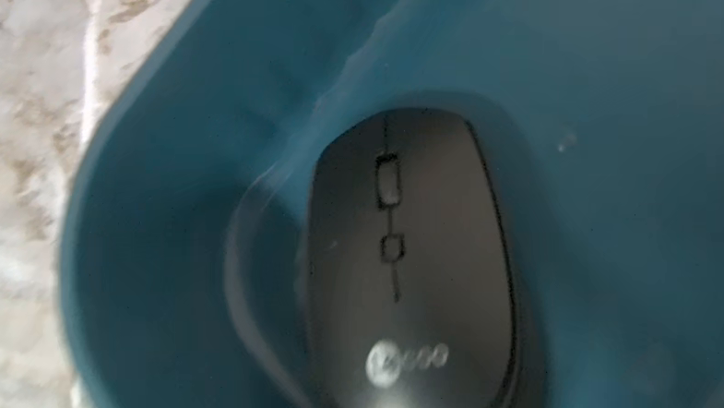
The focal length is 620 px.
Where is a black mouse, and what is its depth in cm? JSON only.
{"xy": [422, 330], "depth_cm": 15.2}
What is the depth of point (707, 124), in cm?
16.7
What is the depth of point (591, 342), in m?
0.165
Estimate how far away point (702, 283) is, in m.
0.158
